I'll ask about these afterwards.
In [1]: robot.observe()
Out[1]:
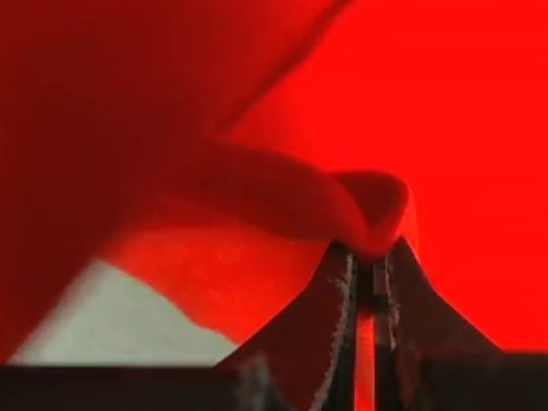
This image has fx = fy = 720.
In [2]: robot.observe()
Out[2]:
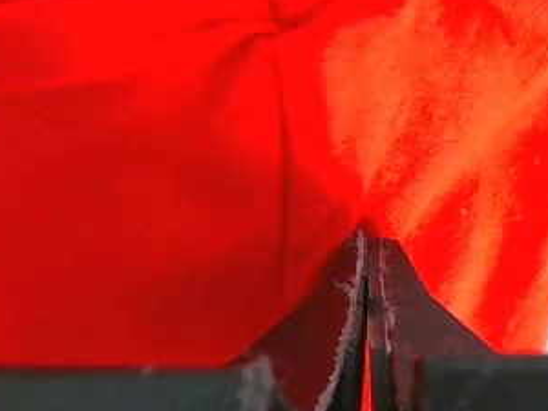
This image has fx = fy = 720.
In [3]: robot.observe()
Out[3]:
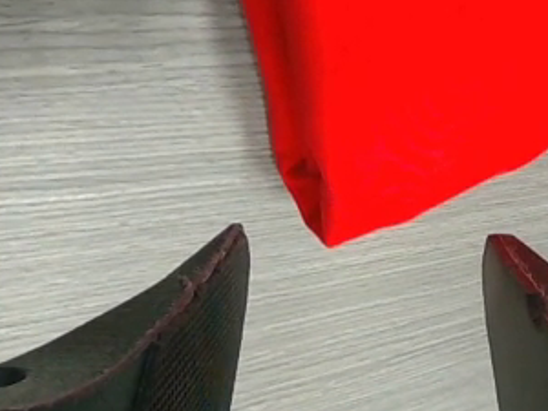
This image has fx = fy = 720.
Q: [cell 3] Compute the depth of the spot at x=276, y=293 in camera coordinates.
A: 0.261 metres.
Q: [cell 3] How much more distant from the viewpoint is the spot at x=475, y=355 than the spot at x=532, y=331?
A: 0.245 metres.
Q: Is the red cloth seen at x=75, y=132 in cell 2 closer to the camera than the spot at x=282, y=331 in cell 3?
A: Yes.
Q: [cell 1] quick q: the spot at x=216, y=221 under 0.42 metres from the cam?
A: Yes.
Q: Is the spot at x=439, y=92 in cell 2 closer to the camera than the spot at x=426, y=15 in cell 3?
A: Yes.
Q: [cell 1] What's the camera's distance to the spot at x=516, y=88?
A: 0.322 metres.
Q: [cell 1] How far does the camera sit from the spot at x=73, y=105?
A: 0.185 metres.
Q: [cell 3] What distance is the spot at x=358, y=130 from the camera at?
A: 0.191 metres.
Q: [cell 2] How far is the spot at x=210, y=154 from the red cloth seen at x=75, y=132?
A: 0.022 metres.
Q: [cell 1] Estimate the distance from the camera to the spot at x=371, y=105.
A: 0.265 metres.
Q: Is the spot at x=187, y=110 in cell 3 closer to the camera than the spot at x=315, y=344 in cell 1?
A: No.
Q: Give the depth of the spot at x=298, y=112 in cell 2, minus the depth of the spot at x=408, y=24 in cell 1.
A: -0.135 metres.
